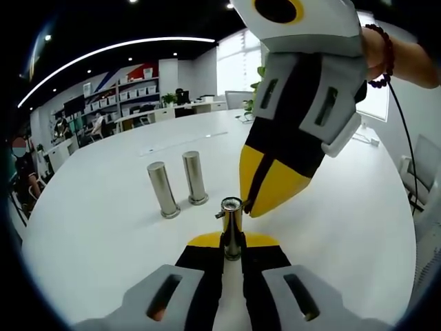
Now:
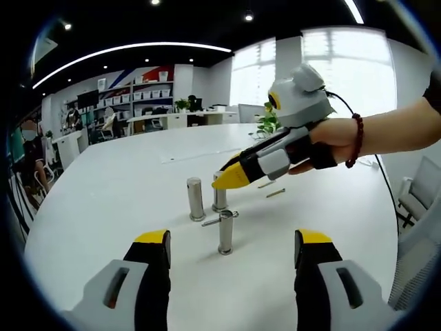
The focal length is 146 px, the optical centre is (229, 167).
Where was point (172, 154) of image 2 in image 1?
[152, 146]
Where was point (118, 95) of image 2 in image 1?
[105, 98]
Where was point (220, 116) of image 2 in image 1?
[208, 107]
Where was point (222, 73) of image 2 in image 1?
[208, 64]
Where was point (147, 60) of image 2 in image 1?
[130, 59]
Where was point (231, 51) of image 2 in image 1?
[215, 41]
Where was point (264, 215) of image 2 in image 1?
hidden
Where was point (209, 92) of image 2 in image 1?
[196, 84]
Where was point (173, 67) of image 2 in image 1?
[157, 63]
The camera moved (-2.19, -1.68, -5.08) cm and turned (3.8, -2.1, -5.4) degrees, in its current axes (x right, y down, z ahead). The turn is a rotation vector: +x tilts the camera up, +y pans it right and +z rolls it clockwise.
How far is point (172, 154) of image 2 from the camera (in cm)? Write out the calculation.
Same point in image 1: (152, 146)
Lens distortion: too large to triangulate
Estimated depth: about 46.5 cm
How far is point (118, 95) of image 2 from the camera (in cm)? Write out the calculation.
Same point in image 1: (105, 98)
Lens distortion: too large to triangulate
Estimated depth: about 353.5 cm
